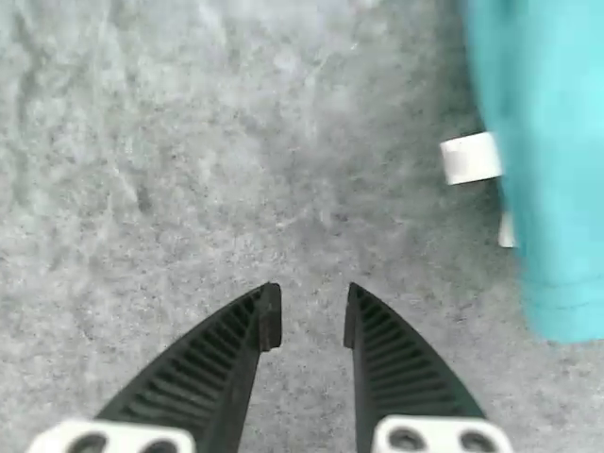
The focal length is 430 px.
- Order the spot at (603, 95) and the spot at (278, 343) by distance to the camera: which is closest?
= spot at (603, 95)
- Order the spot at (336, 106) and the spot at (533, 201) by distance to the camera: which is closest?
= spot at (533, 201)
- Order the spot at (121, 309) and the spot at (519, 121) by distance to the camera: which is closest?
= spot at (519, 121)
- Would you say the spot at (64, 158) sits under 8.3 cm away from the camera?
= no
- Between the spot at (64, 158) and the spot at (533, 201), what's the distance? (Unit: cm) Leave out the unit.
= 13.8
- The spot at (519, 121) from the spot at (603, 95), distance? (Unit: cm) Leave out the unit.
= 1.9
